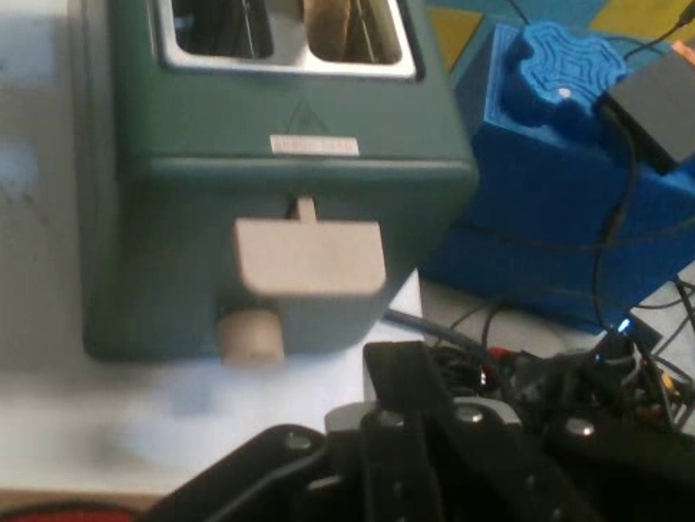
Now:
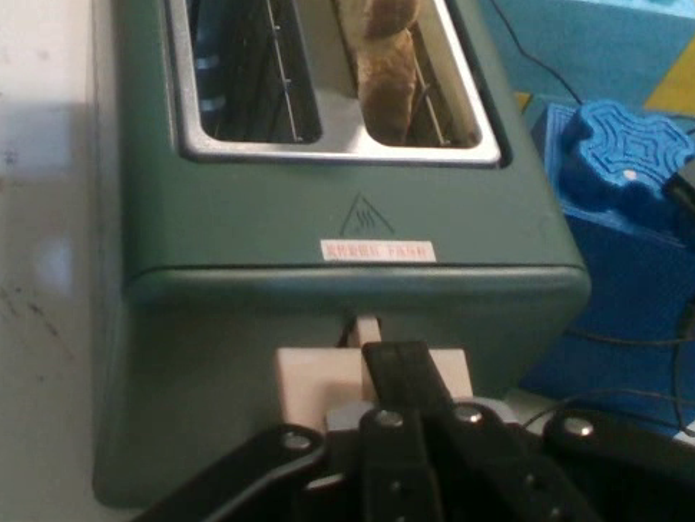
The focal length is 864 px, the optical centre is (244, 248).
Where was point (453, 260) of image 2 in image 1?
[372, 154]
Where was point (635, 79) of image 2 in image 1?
[581, 1]
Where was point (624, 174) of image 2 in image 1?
[559, 92]
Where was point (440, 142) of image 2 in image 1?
[371, 59]
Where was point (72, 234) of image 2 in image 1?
[57, 135]
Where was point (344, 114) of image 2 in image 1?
[292, 34]
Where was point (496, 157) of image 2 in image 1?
[413, 72]
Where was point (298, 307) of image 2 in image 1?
[252, 188]
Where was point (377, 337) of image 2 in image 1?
[313, 214]
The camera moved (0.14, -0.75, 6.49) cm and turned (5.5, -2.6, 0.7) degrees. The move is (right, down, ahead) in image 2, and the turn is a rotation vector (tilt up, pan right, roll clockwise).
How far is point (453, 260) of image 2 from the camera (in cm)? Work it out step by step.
In image 1: (372, 154)
Lens distortion: small
With the camera's turn undone = (372, 154) rotated by (-5.5, 2.6, -0.7) degrees = (411, 235)
Parallax in x = 411 − 453 = -42 px
Pixels from centre = 411 − 244 = 167 px
Depth = (focal length × move right − pixels from centre × move ahead) / parallax = (864 × 0.14 − 167 × 6.49) / (-42) = (120.96 − 1083.83) / (-42) = -962.87 / (-42) = 22.9 cm
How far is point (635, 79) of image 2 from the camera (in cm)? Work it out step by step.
In image 1: (581, 1)
Lens distortion: small
With the camera's turn undone = (581, 1) rotated by (-5.5, 2.6, -0.7) degrees = (616, 81)
Parallax in x = 616 − 635 = -19 px
Pixels from centre = 616 − 244 = 372 px
Depth = (focal length × move right − pixels from centre × move ahead) / parallax = (864 × 0.14 − 372 × 6.49) / (-19) = (120.96 − 2414.28) / (-19) = -2293.32 / (-19) = 120.7 cm
